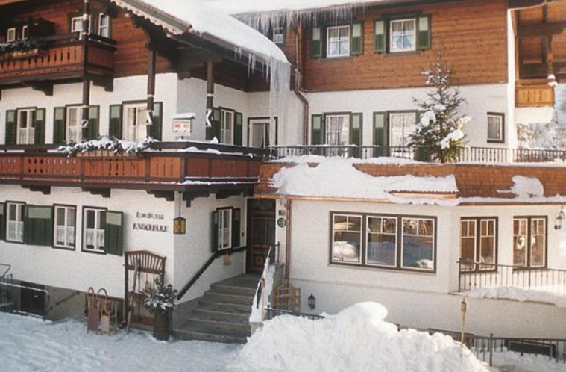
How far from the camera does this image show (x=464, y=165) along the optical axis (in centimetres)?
1533

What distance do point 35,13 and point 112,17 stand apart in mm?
4192

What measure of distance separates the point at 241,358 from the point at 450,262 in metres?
6.78

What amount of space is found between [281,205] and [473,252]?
20.4 feet

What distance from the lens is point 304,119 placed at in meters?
19.8

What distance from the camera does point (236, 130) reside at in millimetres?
20047

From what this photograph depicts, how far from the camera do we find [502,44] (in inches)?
678

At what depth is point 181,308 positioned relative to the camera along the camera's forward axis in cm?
1624

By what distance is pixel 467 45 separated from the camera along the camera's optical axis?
17679mm

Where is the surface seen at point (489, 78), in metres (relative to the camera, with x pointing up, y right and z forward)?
(3.64, 6.95, 17.49)

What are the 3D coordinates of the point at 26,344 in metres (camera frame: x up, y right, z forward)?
(-4.52, -7.35, 14.51)

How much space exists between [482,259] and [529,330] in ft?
8.26

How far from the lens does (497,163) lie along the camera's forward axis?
52.0 feet

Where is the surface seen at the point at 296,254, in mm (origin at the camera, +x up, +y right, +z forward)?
(-2236, 418, 17155)

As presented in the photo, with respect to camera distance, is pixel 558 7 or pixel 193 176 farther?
pixel 558 7

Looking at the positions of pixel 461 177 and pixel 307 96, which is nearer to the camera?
pixel 461 177

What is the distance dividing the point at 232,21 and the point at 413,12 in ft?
21.7

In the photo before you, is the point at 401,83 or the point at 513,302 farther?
the point at 401,83

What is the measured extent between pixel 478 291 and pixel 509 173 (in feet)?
12.2

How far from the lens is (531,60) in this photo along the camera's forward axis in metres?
23.5

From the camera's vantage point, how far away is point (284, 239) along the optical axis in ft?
56.6
